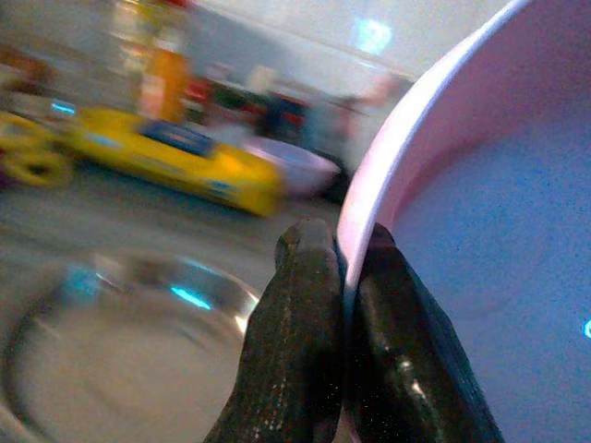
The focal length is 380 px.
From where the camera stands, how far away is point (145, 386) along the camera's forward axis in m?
0.203

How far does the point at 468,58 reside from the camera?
66 millimetres

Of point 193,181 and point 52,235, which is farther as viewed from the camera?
point 193,181

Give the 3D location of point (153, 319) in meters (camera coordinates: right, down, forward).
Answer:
(-0.093, 0.069, 0.248)

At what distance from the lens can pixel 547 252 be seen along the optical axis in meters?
0.138

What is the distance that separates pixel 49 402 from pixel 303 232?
0.593 ft

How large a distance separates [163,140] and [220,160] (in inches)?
2.87

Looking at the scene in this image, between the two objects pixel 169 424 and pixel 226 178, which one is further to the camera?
pixel 226 178

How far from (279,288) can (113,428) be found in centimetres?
16.3

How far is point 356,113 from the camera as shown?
0.680m

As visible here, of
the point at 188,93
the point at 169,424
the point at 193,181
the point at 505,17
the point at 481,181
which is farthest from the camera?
the point at 188,93

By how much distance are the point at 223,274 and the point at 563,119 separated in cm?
22.5

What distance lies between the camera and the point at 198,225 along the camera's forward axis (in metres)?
0.407

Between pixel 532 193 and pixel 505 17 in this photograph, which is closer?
pixel 505 17

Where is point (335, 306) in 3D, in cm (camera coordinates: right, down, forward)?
(0.7, 1.5, 6.2)

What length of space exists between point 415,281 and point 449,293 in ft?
0.240

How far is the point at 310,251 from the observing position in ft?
0.235

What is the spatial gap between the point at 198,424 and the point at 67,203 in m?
0.282

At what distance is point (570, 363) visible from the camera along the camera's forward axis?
140 millimetres

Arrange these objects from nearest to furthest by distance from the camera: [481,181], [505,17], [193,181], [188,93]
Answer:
1. [505,17]
2. [481,181]
3. [193,181]
4. [188,93]

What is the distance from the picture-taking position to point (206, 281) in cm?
27.7

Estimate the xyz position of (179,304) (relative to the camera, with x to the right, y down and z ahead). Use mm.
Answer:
(-81, 62, 264)

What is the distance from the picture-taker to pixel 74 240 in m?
0.318
